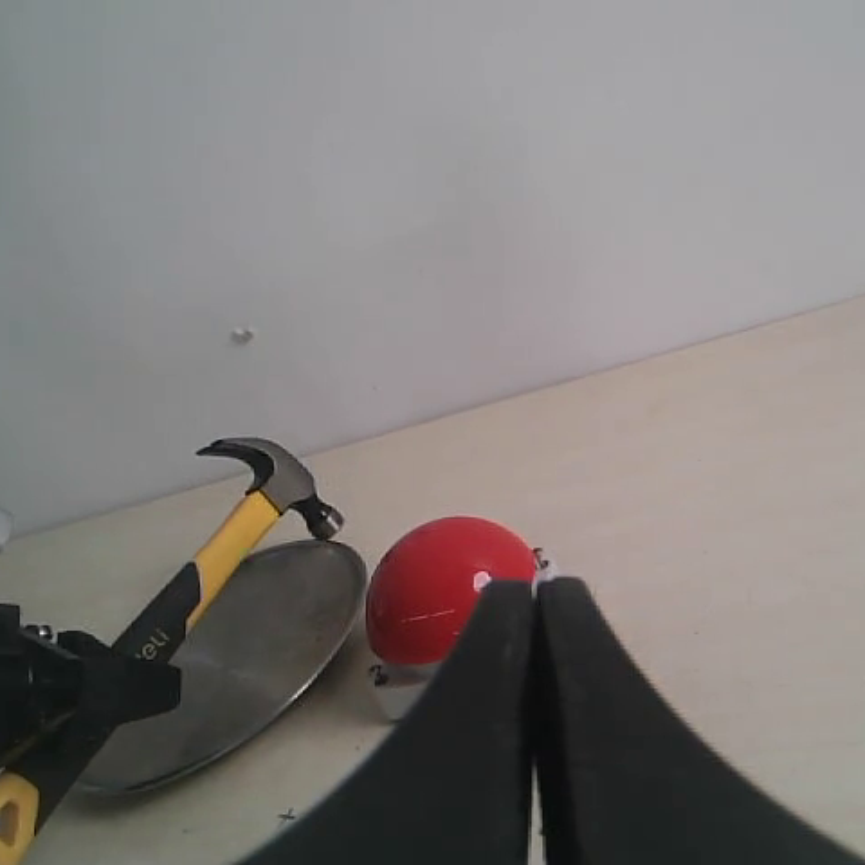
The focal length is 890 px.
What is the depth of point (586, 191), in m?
0.643
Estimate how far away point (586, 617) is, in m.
0.103
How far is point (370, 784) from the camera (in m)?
0.072
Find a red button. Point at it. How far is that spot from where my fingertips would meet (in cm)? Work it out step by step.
Where the fingertips would meet: pixel (537, 647), depth: about 12.0 cm
Red button: pixel (438, 586), depth: about 42.6 cm
Forward = object depth - fingertip depth = 42.6 - 12.0 = 30.6 cm
Right of the fingertips: about -4.3 cm
Down from the fingertips: about 5.7 cm
Distance = sqrt(forward^2 + right^2 + down^2) = sqrt(30.6^2 + (-4.3)^2 + 5.7^2) = 31.4 cm
